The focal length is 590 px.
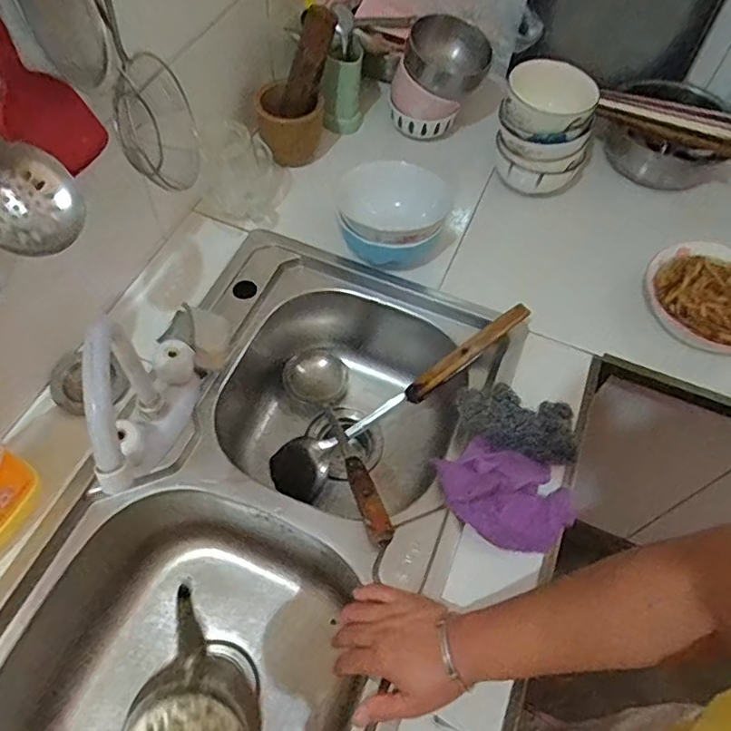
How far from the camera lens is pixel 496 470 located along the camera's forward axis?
0.621 m

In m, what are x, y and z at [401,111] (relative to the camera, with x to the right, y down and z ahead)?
(0.055, -0.391, 0.904)

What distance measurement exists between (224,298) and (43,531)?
33.9 centimetres

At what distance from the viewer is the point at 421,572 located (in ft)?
1.933

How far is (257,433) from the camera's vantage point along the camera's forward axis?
2.732 ft

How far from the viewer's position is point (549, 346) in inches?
29.31

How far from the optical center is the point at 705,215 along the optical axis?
38.41 inches

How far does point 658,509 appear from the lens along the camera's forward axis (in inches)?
43.80

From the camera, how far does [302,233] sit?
86.4cm

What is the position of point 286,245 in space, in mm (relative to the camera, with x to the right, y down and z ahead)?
(-109, -165, 808)

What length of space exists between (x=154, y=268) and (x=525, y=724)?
75.0cm

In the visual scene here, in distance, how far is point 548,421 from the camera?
657mm

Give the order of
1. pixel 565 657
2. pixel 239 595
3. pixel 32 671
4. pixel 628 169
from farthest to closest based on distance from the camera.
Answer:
pixel 628 169 > pixel 239 595 > pixel 32 671 > pixel 565 657

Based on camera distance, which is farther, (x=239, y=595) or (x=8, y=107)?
(x=239, y=595)

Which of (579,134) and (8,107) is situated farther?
(579,134)

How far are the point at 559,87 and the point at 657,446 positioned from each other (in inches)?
22.89

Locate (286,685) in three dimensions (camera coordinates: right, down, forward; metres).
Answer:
(-0.094, 0.377, 0.694)

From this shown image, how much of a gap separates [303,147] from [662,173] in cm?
54.6

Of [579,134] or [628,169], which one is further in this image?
[628,169]

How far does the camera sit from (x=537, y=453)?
2.125ft

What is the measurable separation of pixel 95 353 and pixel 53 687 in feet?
1.487

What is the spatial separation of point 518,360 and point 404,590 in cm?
33.6

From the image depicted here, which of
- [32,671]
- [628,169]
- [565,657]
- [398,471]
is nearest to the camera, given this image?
[565,657]
